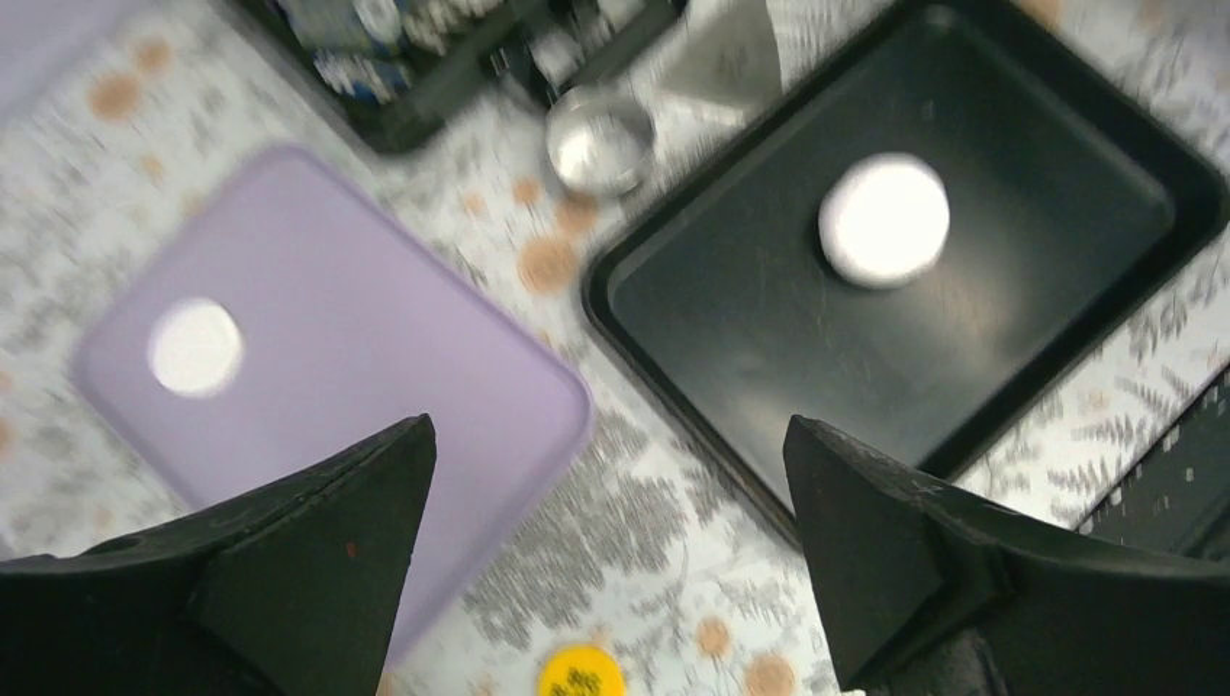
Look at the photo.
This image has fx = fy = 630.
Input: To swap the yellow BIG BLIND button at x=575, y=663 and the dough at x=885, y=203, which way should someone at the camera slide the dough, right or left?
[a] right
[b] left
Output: [b]
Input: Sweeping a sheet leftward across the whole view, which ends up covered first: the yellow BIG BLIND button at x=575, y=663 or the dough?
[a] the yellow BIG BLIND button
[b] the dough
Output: [b]
